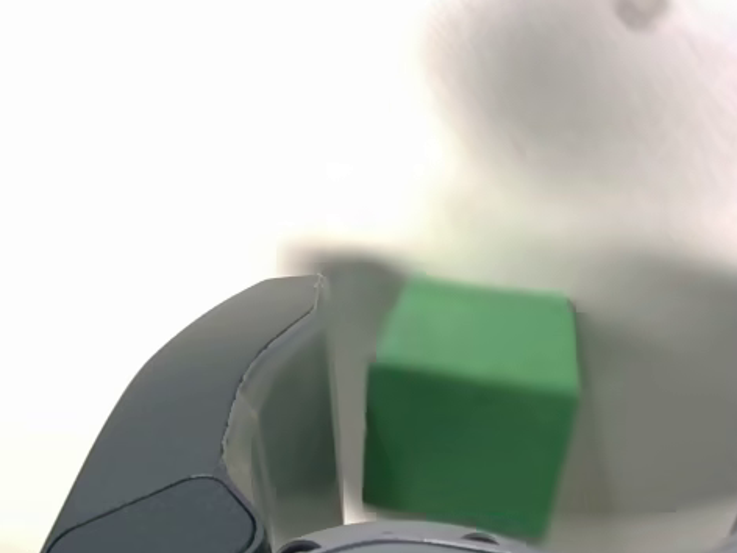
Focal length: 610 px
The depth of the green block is 11.1 cm.
